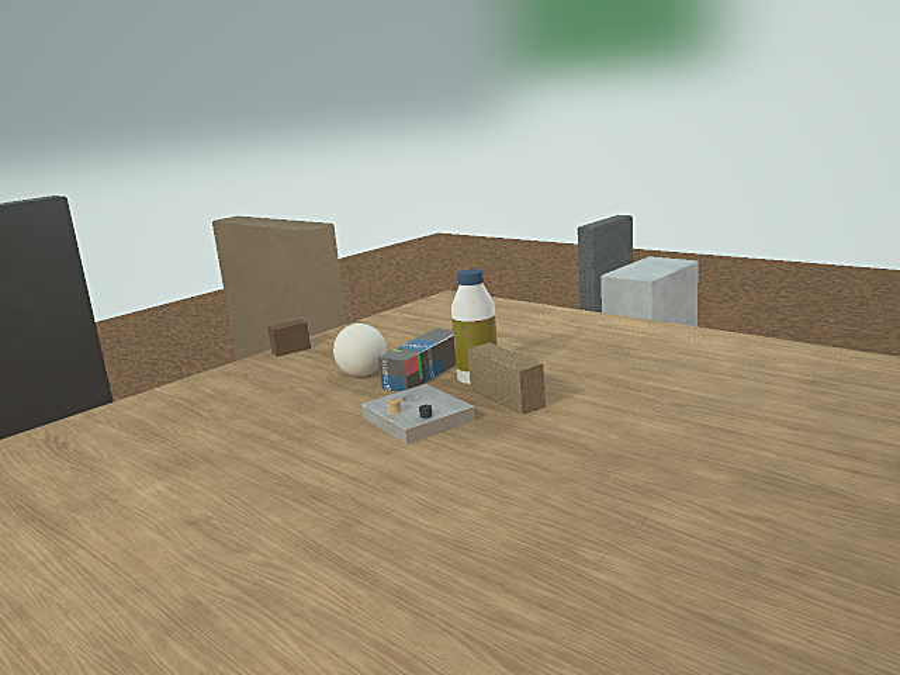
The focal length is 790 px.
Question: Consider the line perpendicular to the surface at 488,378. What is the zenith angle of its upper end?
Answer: approx. 90°

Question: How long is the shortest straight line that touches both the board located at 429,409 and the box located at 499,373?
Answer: approx. 5 centimetres

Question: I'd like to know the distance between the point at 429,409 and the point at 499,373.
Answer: approx. 10 centimetres

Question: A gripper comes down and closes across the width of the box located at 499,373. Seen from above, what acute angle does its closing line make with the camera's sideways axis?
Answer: approx. 29°

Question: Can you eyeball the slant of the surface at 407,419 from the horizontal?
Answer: approx. 1°

